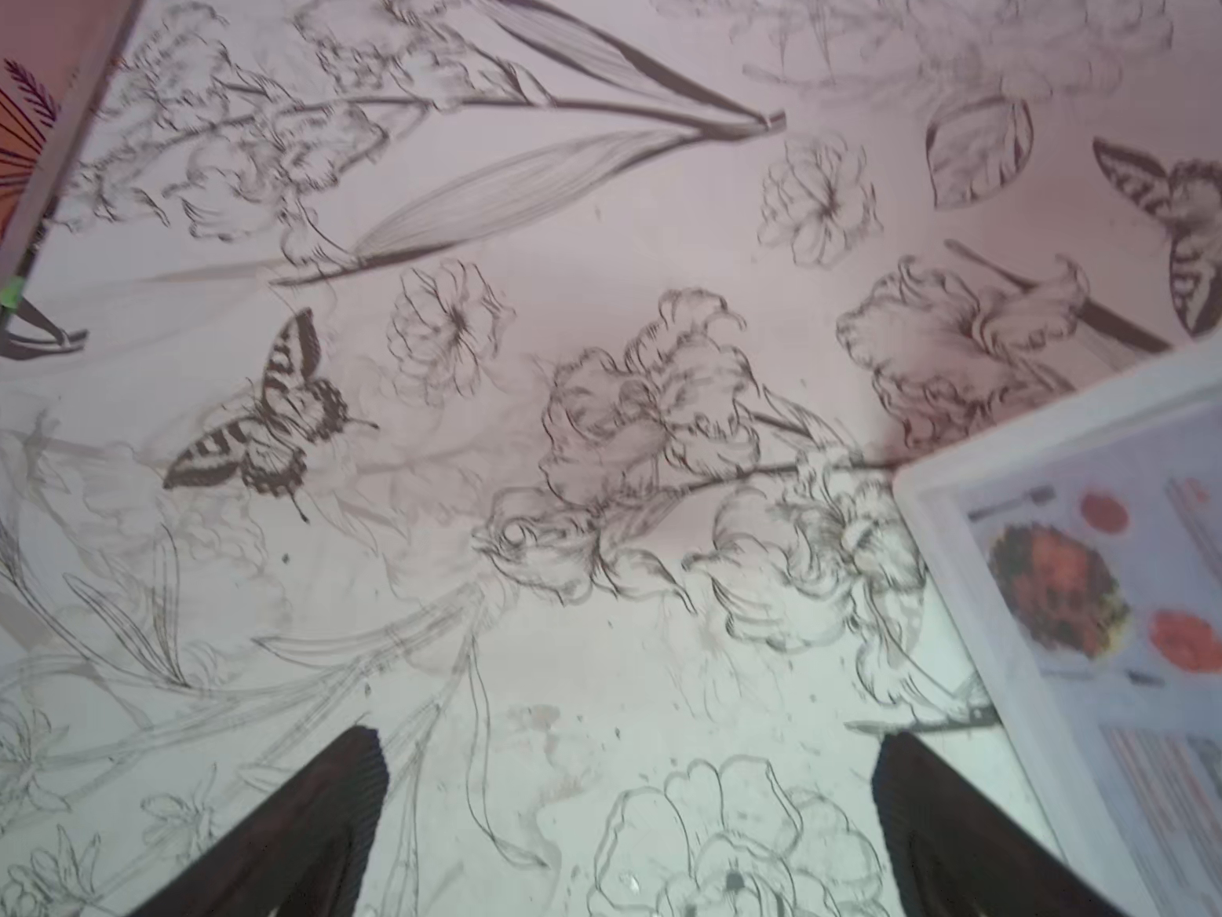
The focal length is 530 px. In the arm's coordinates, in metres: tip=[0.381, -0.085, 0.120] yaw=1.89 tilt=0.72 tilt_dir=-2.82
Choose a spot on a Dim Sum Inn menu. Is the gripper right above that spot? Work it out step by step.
Dim Sum Inn menu: at (1178, 593)
Going straight down, the gripper lands at: (634, 678)
Error right in the picture ≈ 0.139 m
Error up in the picture ≈ 0.028 m
Picture right, in the arm's axes = (cos(yaw), sin(yaw)) = (cos(1.89), sin(1.89)) = (-0.314, 0.949)
Picture up, in the arm's axes = (-sin(yaw), cos(yaw)) = (-0.949, -0.314)
Move = error right * picture right + error up * picture up = 0.139 * (-0.314, 0.949) + 0.028 * (-0.949, -0.314) = (-0.070, 0.123) m
New position = tip + move = (0.381, -0.085) + (-0.070, 0.123) = (0.311, 0.038) m
Distance to move = sqrt((-0.070)^2 + 0.123^2) = 0.142 m
Lined up (within 0.02 m)? 0.142 >= 0.02, so no
